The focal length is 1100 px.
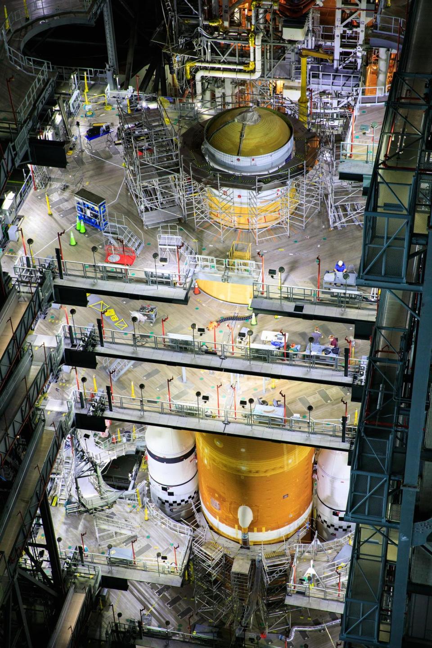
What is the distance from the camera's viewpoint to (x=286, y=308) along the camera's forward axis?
163ft

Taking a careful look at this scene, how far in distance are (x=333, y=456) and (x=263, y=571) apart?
22.2ft

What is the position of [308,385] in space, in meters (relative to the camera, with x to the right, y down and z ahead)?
(4.53, 3.02, 54.06)

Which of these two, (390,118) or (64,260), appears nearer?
(390,118)

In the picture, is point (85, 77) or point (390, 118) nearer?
point (390, 118)

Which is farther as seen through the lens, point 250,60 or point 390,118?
point 250,60

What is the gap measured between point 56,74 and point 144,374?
15250 millimetres

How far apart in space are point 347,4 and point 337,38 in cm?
199

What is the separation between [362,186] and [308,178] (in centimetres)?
311

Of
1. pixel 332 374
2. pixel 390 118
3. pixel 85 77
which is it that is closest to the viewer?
pixel 390 118

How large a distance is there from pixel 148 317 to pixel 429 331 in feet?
83.7

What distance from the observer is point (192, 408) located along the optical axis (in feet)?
172

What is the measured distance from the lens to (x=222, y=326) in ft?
173

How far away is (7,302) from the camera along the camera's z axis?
44219mm

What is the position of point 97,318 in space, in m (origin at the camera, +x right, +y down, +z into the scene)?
(-5.86, -0.28, 54.50)

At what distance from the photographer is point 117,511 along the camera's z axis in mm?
58500

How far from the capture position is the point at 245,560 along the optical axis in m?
55.6

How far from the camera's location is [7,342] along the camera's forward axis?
42.3 m

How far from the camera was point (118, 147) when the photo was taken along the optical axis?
192 feet

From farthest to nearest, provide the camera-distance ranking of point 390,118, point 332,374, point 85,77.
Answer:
point 85,77
point 332,374
point 390,118

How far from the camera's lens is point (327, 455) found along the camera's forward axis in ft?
181

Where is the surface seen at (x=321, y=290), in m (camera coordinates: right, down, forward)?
(4.71, -1.50, 49.06)

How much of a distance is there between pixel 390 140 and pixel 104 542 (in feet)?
97.8
